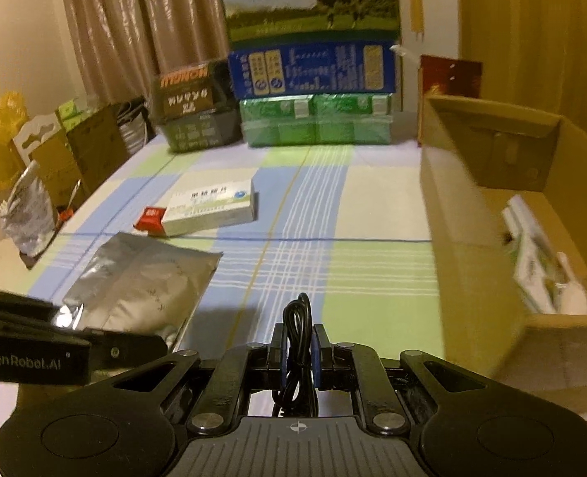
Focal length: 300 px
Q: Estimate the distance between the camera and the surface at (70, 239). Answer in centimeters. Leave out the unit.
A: 43.4
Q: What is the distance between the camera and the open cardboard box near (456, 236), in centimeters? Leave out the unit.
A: 20.6
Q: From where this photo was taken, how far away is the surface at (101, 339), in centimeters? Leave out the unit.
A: 12.2
